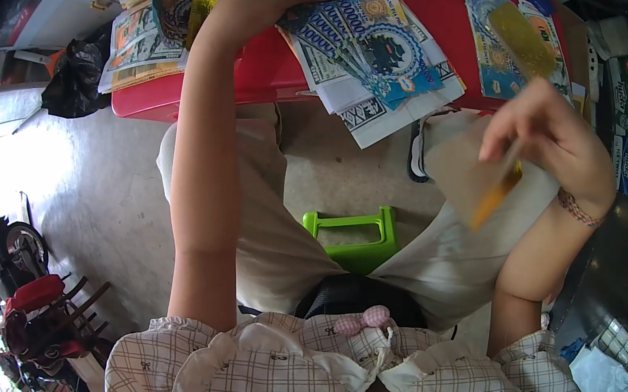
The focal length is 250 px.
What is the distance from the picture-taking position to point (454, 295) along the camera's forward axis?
0.322 m

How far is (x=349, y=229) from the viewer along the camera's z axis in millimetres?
792

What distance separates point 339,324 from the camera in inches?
8.23

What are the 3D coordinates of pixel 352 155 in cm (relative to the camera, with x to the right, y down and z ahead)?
(11.3, -12.1, 72.2)

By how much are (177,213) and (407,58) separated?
0.261 metres

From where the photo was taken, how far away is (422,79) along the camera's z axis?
0.630ft

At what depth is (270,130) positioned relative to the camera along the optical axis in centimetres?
36.1

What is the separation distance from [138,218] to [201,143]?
0.989 meters

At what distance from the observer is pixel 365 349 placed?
18.8 centimetres

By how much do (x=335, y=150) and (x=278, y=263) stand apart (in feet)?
1.528

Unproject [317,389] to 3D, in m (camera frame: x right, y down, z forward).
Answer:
(0.000, 0.144, 0.146)

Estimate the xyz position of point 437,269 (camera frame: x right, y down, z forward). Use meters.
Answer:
(0.190, 0.111, 0.339)

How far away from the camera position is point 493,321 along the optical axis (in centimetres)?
24.4

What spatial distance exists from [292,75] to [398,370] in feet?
0.901

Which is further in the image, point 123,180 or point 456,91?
point 123,180

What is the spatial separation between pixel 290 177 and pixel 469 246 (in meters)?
0.567

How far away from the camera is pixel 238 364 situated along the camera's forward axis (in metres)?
0.154

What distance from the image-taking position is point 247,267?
1.051ft

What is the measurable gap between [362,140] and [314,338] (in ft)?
0.644
